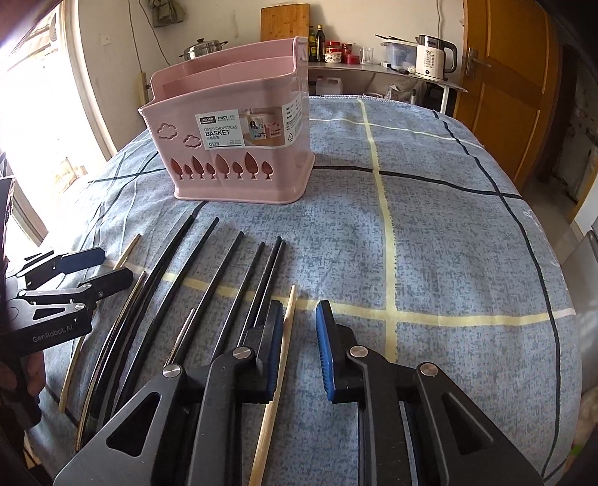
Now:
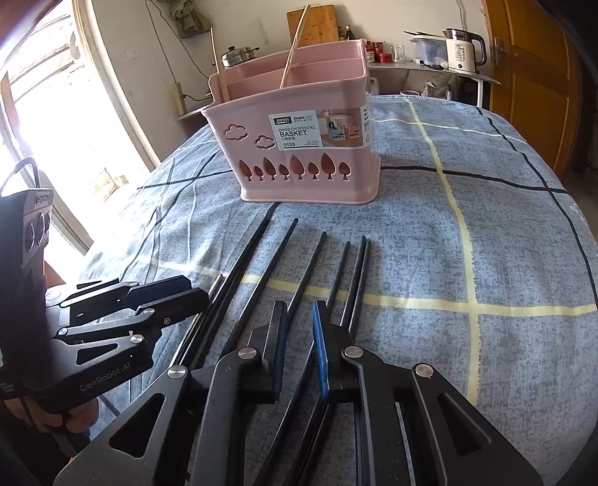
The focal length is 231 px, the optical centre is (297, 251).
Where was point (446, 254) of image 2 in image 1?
[365, 257]
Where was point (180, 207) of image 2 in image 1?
[121, 203]
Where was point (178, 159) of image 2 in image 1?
[128, 153]
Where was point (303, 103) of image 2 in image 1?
[227, 102]
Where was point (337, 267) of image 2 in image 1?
[248, 267]
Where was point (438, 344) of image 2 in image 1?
hidden
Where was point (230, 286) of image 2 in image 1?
[152, 283]
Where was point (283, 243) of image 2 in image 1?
[201, 242]
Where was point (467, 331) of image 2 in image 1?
[381, 340]
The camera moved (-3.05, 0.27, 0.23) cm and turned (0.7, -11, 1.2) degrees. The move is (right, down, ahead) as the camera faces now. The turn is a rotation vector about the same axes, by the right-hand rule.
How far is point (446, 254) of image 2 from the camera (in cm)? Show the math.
In image 1: (365, 257)
Lens distortion: too large to triangulate
Depth by eye ~ 14.0 cm
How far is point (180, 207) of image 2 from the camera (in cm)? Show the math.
In image 1: (121, 203)
Lens distortion: too large to triangulate
Depth by eye ~ 27.1 cm
